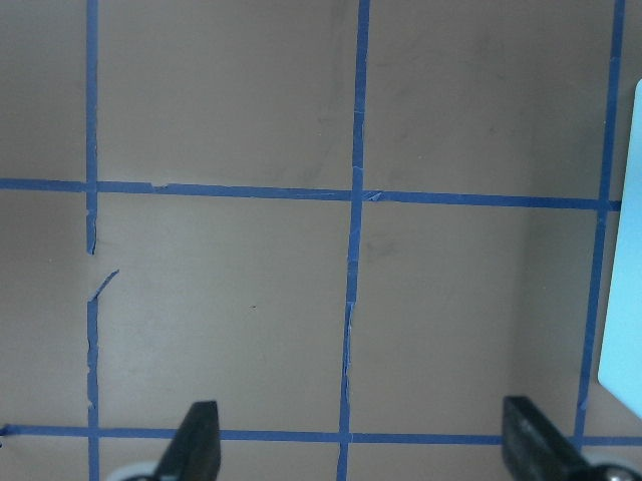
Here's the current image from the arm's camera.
For this image, determine the depth of the point at (119, 435). Answer: roughly 45.4 cm
Please tell me the depth of the point at (195, 138) as seen from the camera. Answer: roughly 42.7 cm
How far are the point at (426, 263) and the point at (7, 205) from each other? Answer: roughly 39.6 cm
Determine the distance from the point at (119, 435) to the point at (195, 138). Answer: roughly 29.9 cm
Give the 3D distance separating the point at (303, 157) and the point at (548, 398). Answer: roughly 34.1 cm
For this image, determine the depth of the point at (303, 157). Answer: roughly 43.2 cm
Range to the point at (548, 398)? Answer: roughly 46.5 cm
